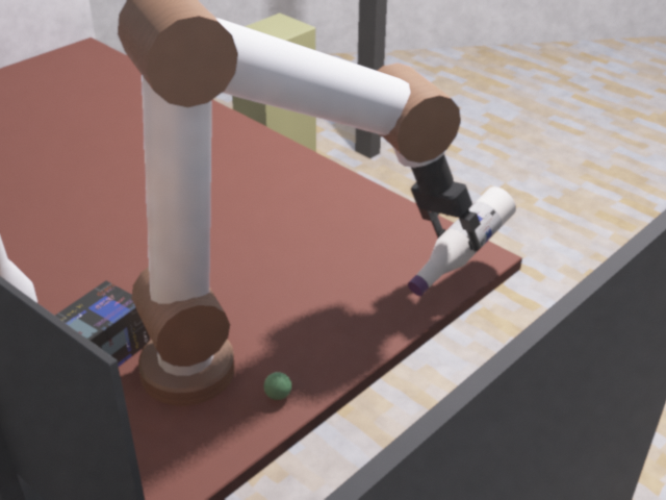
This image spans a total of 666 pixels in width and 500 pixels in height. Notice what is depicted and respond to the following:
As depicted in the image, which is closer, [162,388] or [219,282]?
[162,388]

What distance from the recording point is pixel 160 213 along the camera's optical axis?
1.085 meters

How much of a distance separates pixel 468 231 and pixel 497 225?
85 mm

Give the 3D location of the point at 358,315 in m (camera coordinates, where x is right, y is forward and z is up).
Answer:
(0.041, 1.403, -0.105)

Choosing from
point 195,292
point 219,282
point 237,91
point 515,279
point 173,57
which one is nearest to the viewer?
point 173,57

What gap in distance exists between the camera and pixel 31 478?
97.6cm

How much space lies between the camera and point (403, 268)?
4.925ft

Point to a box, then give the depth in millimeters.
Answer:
[108, 321], 1259 millimeters

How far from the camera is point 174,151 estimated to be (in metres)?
1.031

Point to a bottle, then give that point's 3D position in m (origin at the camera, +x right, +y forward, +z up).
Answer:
(457, 239), at (0.199, 1.388, 0.018)

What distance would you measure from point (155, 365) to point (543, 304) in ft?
5.845

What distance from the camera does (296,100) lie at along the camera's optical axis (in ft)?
3.594

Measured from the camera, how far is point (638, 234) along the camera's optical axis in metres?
1.014

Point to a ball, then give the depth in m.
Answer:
(277, 385), 1.229 m

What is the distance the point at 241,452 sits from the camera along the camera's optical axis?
1178 millimetres

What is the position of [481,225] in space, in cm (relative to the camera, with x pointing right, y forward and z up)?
(24.0, 140.5, 4.0)

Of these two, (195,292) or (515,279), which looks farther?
(515,279)

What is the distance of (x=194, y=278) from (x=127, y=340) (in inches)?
8.55

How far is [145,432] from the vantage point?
3.949ft

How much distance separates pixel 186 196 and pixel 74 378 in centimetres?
38.0
